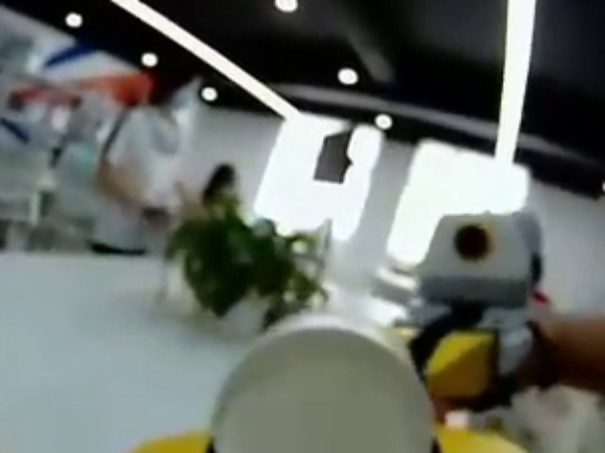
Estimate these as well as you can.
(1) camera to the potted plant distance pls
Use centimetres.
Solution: 86.5 centimeters.
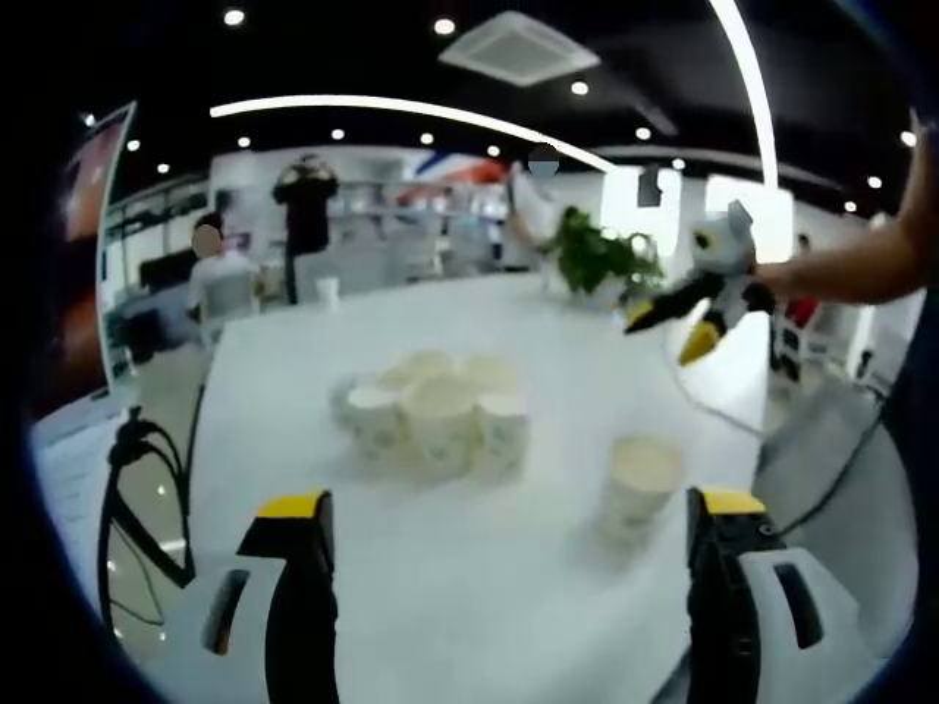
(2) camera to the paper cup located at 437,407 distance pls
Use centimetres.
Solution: 28.3 centimeters.
